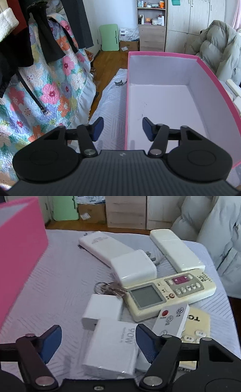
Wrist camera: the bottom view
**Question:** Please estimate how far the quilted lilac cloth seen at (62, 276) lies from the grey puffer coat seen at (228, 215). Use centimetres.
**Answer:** ~61.2 cm

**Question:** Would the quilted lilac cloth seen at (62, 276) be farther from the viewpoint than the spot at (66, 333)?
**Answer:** yes

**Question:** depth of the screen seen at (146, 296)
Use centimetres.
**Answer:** ~23.3 cm

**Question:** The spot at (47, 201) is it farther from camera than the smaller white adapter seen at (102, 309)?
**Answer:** yes

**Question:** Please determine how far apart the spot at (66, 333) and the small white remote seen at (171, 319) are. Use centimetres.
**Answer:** ~12.3 cm

